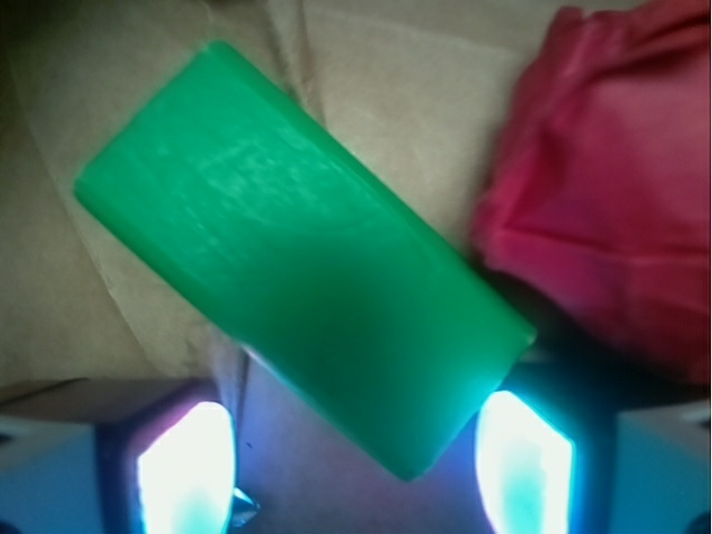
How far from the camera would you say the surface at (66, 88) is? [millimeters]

66 millimeters

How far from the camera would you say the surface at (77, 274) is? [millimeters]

66 millimeters

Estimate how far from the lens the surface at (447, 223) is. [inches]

2.6 inches

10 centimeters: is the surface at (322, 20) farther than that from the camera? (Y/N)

N

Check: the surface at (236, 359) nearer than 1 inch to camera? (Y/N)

N

